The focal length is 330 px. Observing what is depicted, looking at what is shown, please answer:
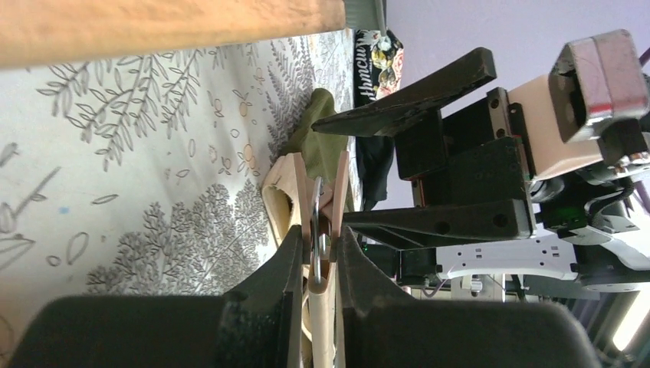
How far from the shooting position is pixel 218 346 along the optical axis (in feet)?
0.100

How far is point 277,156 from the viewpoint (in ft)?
0.762

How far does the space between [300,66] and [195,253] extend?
200mm

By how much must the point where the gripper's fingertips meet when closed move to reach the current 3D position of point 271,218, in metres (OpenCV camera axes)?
(-0.033, 0.001, 0.069)

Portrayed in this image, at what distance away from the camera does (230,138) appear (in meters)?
0.168

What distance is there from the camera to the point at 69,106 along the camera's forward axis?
85mm

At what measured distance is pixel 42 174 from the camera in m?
0.079

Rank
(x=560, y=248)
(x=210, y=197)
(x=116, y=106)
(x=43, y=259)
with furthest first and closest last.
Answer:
1. (x=560, y=248)
2. (x=210, y=197)
3. (x=116, y=106)
4. (x=43, y=259)

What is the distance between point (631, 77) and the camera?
142 mm

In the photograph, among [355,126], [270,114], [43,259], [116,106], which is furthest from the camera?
[355,126]

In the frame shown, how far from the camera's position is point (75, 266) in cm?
8.7

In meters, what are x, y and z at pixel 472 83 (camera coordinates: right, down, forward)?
(0.091, -0.064, 0.203)

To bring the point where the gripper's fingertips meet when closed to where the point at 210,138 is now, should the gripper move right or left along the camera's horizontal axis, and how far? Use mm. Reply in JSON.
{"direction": "left", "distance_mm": 50}

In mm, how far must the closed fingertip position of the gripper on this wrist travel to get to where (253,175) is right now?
66

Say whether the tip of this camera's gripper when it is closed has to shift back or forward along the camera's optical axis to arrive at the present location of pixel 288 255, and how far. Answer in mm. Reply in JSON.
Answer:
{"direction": "back", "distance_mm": 47}

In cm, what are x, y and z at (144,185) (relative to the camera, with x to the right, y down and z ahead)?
(-6.1, -0.1, 11.1)

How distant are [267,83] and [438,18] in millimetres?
596

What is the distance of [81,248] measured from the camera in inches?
3.48

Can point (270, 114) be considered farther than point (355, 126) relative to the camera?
No

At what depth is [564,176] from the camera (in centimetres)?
26.1

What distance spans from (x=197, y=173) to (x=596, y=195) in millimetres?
299

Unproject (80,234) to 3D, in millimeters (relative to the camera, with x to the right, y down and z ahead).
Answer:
(-66, 13, 88)

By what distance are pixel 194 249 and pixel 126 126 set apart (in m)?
0.057

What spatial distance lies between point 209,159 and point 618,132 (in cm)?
18.9

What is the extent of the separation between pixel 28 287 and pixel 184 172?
0.064 meters

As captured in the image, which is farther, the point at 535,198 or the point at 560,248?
the point at 560,248

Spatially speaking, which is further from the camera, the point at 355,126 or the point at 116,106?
the point at 355,126
